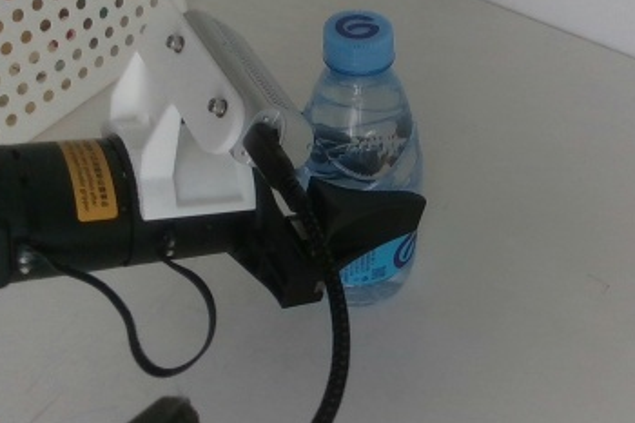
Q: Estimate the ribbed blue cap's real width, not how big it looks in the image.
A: 3.0 centimeters.
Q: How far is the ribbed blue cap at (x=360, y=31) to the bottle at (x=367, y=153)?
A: 5.4 centimeters.
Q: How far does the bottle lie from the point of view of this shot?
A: 37.4 centimeters.
